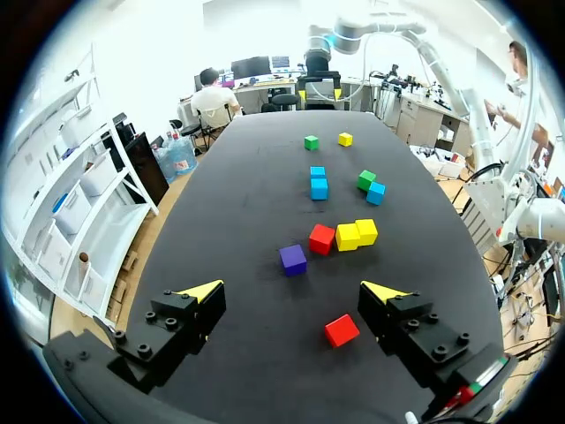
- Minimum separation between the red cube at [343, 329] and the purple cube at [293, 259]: 85 millimeters
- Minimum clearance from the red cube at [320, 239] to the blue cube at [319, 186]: 87 millimeters
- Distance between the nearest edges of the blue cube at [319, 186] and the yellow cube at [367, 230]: 89 millimeters
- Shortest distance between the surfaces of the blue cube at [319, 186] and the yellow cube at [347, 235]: 88 millimeters
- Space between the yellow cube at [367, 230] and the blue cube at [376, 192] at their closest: 73 millimeters
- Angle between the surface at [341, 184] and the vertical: 90 deg
